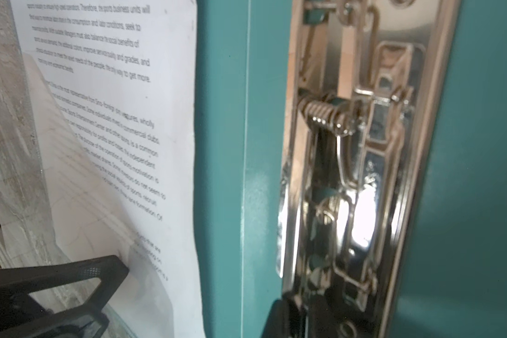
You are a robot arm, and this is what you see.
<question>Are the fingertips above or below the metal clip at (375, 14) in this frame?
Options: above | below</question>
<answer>below</answer>
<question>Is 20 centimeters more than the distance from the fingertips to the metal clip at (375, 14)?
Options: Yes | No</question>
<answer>Yes</answer>
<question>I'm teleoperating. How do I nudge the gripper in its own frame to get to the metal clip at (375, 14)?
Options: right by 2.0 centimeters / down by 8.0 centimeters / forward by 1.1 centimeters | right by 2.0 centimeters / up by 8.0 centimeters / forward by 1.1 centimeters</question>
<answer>right by 2.0 centimeters / up by 8.0 centimeters / forward by 1.1 centimeters</answer>
